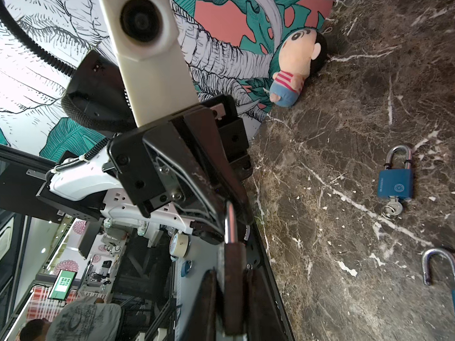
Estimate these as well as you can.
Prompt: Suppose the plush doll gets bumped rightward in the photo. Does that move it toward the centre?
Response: No

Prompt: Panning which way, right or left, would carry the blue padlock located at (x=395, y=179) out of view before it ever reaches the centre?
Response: Left

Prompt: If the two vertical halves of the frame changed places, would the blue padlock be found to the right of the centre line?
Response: No

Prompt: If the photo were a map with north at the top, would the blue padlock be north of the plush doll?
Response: No

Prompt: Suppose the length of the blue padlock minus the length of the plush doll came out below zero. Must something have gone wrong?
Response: No

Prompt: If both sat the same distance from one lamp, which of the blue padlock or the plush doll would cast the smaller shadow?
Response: The blue padlock

